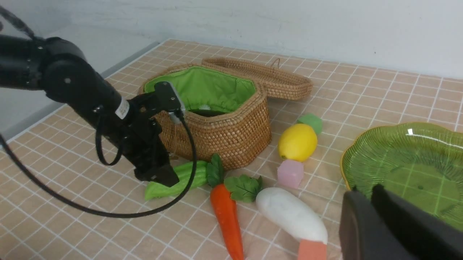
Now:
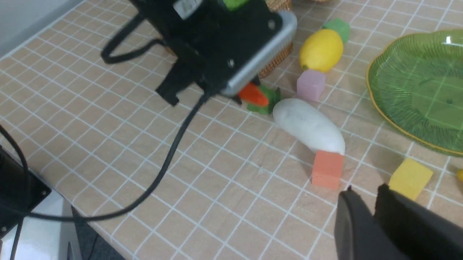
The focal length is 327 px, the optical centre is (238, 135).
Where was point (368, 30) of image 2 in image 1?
[339, 122]
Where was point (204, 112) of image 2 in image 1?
[189, 201]
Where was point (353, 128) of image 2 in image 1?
[334, 215]
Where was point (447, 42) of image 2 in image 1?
[410, 133]
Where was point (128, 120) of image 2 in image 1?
[113, 212]
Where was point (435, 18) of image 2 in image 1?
[398, 111]
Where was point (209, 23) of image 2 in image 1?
moved
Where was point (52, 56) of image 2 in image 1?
[42, 149]
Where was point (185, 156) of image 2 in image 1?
[169, 248]
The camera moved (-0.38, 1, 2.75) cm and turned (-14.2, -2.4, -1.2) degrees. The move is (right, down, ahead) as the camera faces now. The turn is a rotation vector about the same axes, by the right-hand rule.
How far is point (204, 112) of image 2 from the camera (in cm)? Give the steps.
In image 1: (189, 201)
Lens distortion: small
Corrected for the turn = (189, 201) rotated by (14.2, 2.4, 1.2) degrees = (203, 118)
Parallax in y = 118 - 112 = 6 px, too small to triangulate
Depth ≈ 58.1 cm
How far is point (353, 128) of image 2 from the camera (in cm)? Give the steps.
In image 1: (334, 215)
Lens distortion: small
Corrected for the turn = (334, 215) rotated by (14.2, 2.4, 1.2) degrees = (345, 135)
Parallax in x = 345 - 353 = -8 px, too small to triangulate
Depth ≈ 50.6 cm
